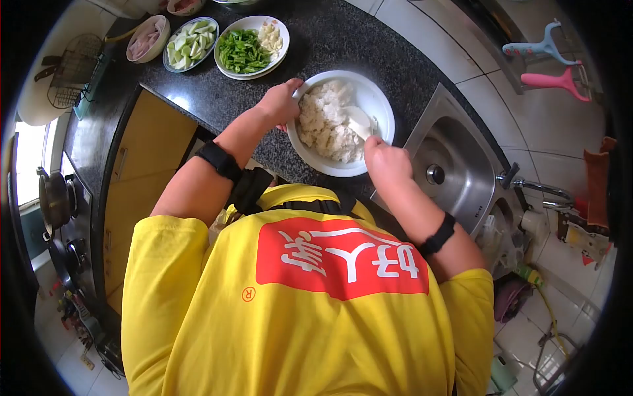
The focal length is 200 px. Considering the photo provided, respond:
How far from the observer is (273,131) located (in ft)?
1.42

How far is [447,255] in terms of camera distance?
0.24m

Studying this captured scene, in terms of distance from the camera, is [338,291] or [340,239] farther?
[340,239]

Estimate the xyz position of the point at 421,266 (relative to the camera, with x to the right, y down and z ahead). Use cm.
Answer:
(11.8, 7.6, 19.1)

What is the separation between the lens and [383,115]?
385 mm

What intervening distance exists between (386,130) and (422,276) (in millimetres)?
310

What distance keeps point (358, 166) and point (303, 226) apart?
0.23 metres

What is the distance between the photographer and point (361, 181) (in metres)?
0.48

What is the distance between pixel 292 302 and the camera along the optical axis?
146 mm

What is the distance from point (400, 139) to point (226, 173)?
1.305 ft

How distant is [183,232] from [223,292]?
84 millimetres

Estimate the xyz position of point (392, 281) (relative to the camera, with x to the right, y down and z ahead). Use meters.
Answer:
(0.076, 0.081, 0.172)

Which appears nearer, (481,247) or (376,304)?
(376,304)

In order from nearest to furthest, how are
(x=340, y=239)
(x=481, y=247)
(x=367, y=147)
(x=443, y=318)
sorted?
1. (x=443, y=318)
2. (x=340, y=239)
3. (x=367, y=147)
4. (x=481, y=247)

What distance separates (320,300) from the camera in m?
0.15

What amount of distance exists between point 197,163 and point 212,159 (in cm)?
1.9

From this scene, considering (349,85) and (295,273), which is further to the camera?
(349,85)

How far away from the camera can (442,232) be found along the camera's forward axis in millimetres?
252

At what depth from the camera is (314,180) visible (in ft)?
1.51

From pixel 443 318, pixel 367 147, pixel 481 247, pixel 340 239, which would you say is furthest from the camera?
pixel 481 247

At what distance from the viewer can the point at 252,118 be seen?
256 millimetres

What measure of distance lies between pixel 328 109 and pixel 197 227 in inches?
11.53

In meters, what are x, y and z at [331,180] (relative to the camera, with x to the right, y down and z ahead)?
(0.040, -0.036, 0.463)
